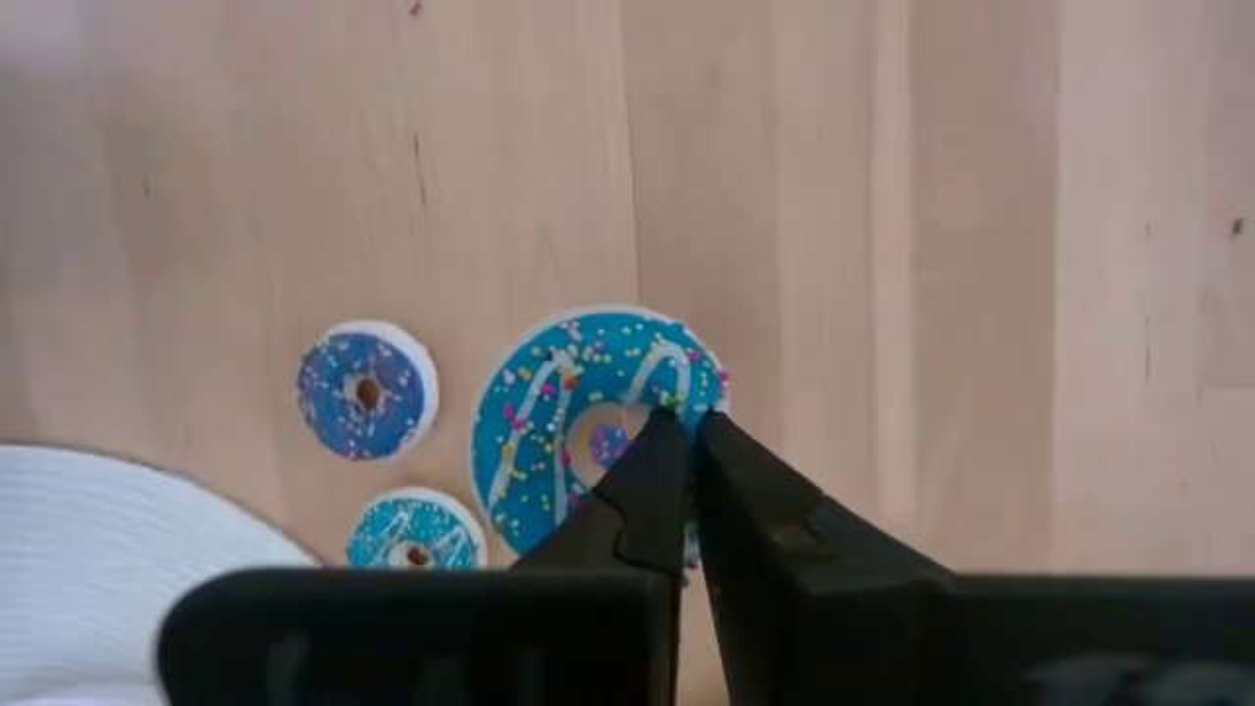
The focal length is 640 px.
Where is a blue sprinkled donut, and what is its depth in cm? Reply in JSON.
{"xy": [367, 389], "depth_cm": 22.0}
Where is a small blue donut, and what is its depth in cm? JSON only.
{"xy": [420, 532], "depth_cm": 22.2}
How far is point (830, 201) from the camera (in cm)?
21.5
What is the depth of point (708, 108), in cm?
21.3
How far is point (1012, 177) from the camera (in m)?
0.210
